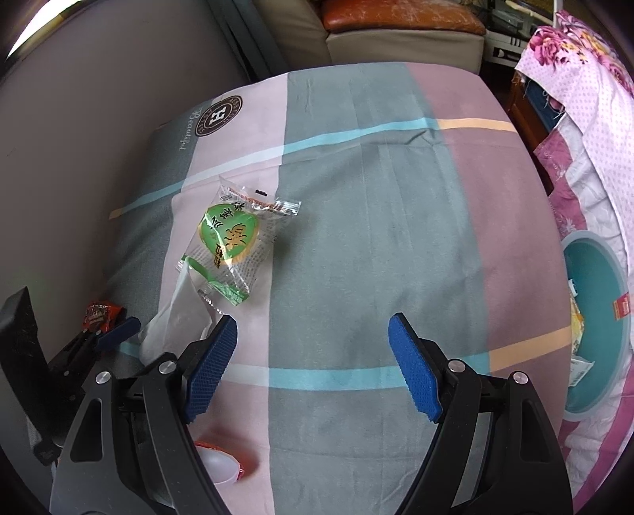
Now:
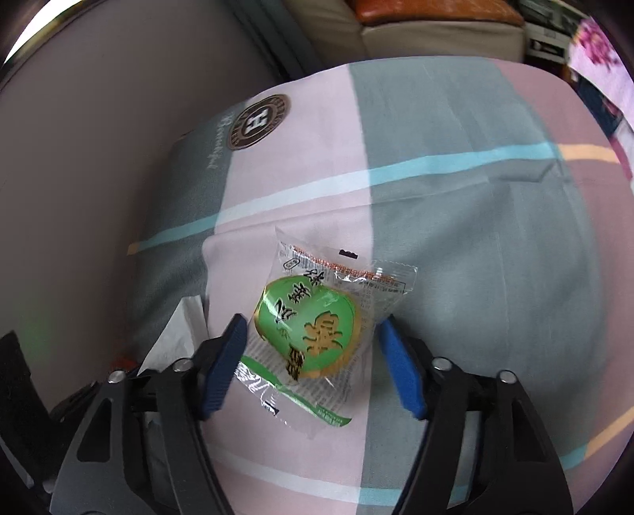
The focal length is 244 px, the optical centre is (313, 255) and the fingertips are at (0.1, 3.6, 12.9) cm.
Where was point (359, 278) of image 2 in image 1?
[266, 207]
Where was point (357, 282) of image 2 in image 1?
[264, 210]
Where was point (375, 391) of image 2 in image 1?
[273, 281]
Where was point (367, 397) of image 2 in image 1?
[269, 288]
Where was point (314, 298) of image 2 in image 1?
[235, 217]
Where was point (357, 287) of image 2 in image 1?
[264, 213]
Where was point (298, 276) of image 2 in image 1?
[228, 204]
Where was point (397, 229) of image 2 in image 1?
[294, 178]
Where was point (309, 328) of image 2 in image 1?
[228, 232]
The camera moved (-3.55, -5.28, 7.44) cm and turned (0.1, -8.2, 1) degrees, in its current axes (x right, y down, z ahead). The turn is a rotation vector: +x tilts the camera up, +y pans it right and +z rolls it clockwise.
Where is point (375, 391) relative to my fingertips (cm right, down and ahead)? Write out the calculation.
Same point in image 1: (273, 281)
Lens distortion: too large to triangulate
Estimated depth ≈ 11.2 cm
Right of the camera ≈ 3.3 cm
Down from the camera ≈ 7.2 cm
Offset = (right, down, depth) − fingertips = (3.3, 7.2, 11.2) − (0.1, 3.6, 12.9) = (3.2, 3.6, -1.7) cm
Would the fingertips close on that exact spot? no
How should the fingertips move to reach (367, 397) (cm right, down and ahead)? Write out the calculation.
Same point in image 1: (269, 288)
Lens distortion: too large to triangulate
Estimated depth ≈ 11.2 cm
Right of the camera ≈ 2.9 cm
Down from the camera ≈ 7.6 cm
Offset = (right, down, depth) − fingertips = (2.9, 7.6, 11.2) − (0.1, 3.6, 12.9) = (2.8, 4.0, -1.7) cm
Would the fingertips close on that exact spot? no
